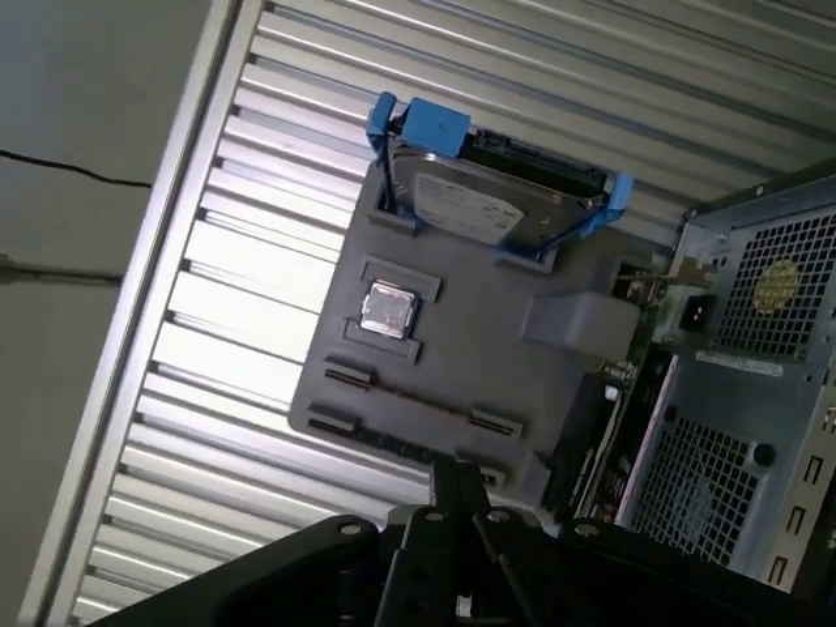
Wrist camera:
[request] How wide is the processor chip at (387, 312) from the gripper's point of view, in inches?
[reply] 1.4
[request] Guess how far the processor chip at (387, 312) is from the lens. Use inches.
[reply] 14.1
